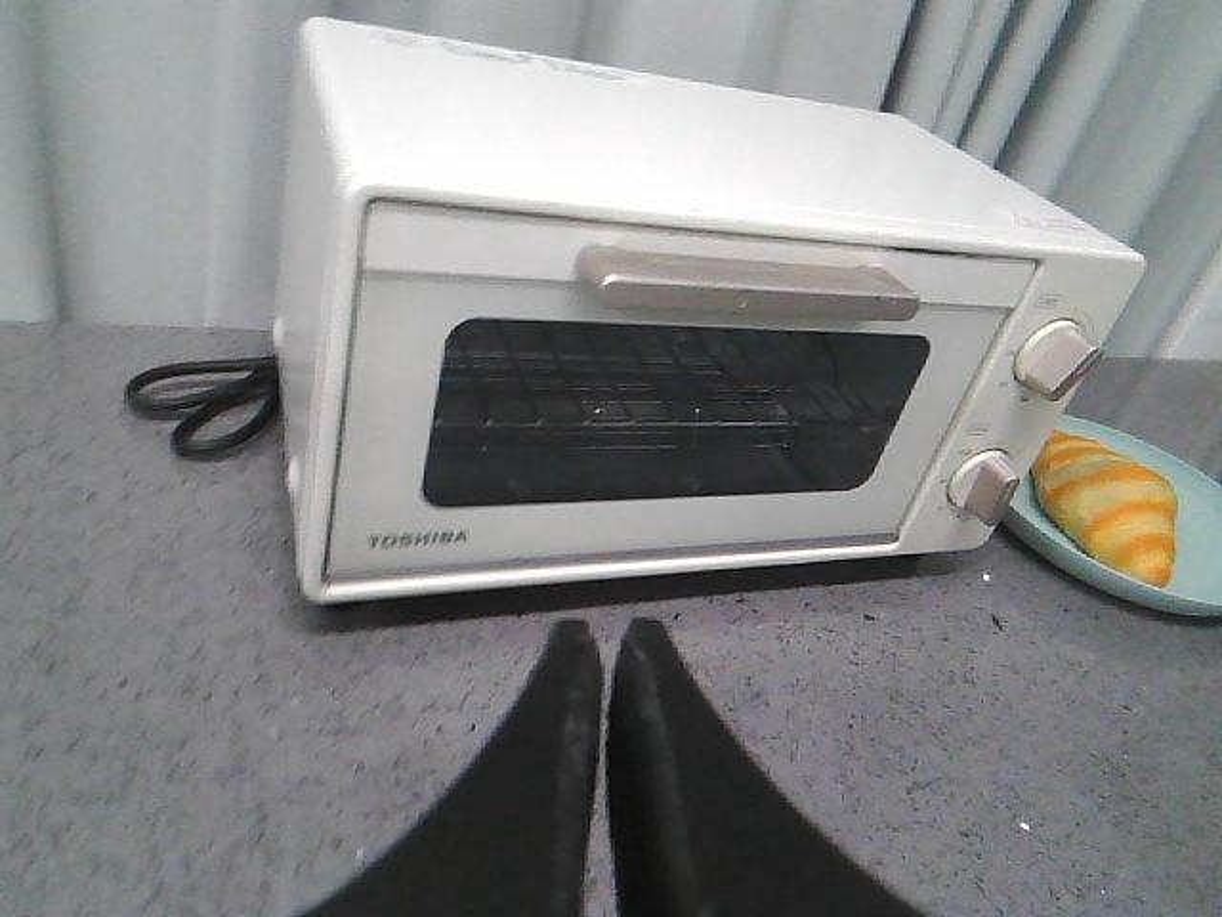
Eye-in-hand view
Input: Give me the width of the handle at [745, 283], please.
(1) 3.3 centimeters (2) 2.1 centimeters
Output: (2) 2.1 centimeters
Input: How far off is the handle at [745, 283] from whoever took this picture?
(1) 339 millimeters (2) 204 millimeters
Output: (1) 339 millimeters
